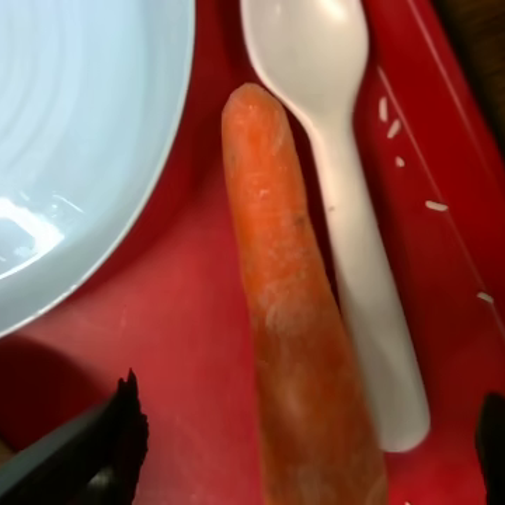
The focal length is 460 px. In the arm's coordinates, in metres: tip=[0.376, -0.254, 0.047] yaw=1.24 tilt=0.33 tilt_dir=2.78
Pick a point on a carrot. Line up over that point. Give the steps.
Carrot: pixel (320, 455)
Where the gripper would land: (306, 377)
Gap right in the image ≈ 0.004 m
Gap up in the image ≈ -0.019 m
Image right, in the arm's axes = (cos(yaw), sin(yaw)) = (cos(1.24), sin(1.24)) = (0.325, 0.946)
Image up, in the arm's axes = (-sin(yaw), cos(yaw)) = (-0.946, 0.325)
Move = gap right × image right + gap up × image up = 0.004 × (0.325, 0.946) + (-0.019) × (-0.946, 0.325) = (0.019, -0.002) m
New position = tip + move = (0.376, -0.254) + (0.019, -0.002) = (0.395, -0.256) m
Length of the move = √(0.019² + (-0.002)²) = 0.019 m
Lined up before the move (within 0.02 m)? 0.019 < 0.02, so yes
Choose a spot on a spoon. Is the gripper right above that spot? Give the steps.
Spoon: pixel (305, 34)
Where the gripper would land: (306, 377)
Gap right in the image ≈ -0.001 m
Gap up in the image ≈ 0.089 m
Image right, in the arm's axes = (cos(yaw), sin(yaw)) = (cos(1.24), sin(1.24)) = (0.325, 0.946)
Image up, in the arm's axes = (-sin(yaw), cos(yaw)) = (-0.946, 0.325)
Move = gap right × image right + gap up × image up = -0.001 × (0.325, 0.946) + 0.089 × (-0.946, 0.325) = (-0.085, 0.028) m
New position = tip + move = (0.376, -0.254) + (-0.085, 0.028) = (0.291, -0.226) m
Length of the move = √((-0.085)² + 0.028²) = 0.089 m
Lined up (within 0.02 m)? 0.089 ≥ 0.02, so no
